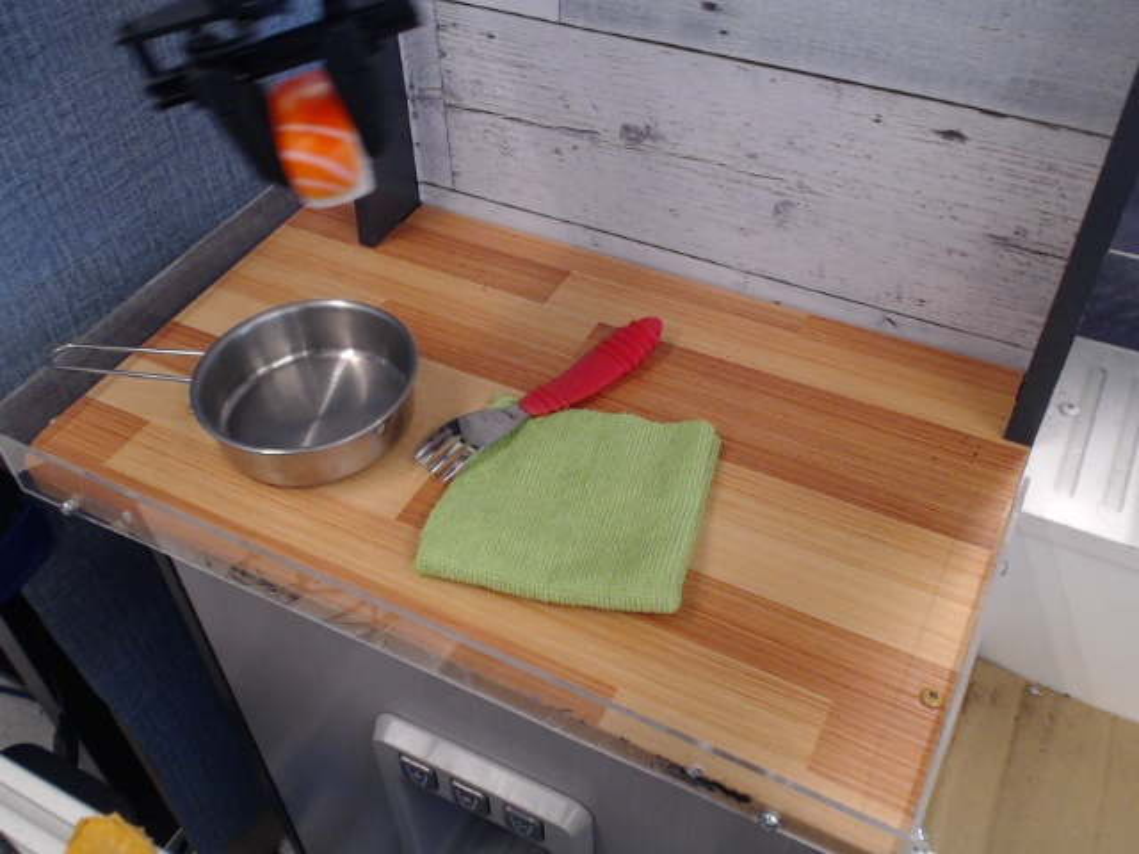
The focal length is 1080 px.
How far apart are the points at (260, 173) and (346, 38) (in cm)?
6.2
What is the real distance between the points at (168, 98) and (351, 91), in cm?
6.5
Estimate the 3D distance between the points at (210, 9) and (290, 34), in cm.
2.8
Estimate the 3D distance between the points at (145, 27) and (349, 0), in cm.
7.0
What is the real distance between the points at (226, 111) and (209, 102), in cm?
0.6
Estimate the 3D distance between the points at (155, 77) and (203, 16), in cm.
3.2
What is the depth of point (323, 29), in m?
0.376
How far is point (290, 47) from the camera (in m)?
0.379
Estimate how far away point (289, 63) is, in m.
0.382
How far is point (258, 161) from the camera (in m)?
0.395
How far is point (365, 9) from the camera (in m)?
0.378
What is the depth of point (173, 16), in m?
0.369
